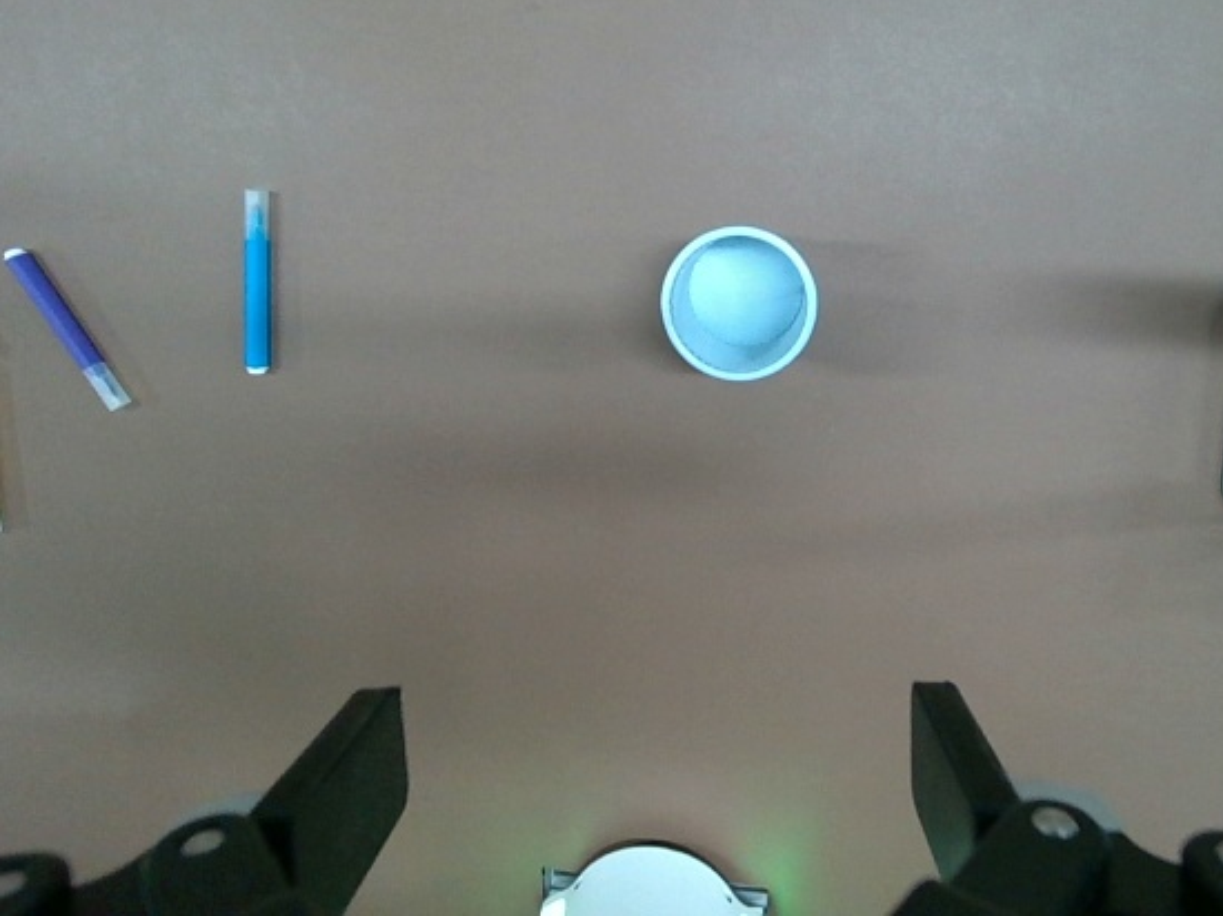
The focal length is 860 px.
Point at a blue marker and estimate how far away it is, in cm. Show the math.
Location: (23, 261)
Endpoints: (14, 250), (121, 406)
Apparent size = √((121 - 14)² + (406 - 250)²) = 189 px
Actual size ≈ 13.0 cm
Distance = focal length · actual size / apparent size = 860 · 13.0 / 189 = 59.2 cm
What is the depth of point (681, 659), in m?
0.658
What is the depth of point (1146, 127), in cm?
54.9
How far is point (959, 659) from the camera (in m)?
0.642
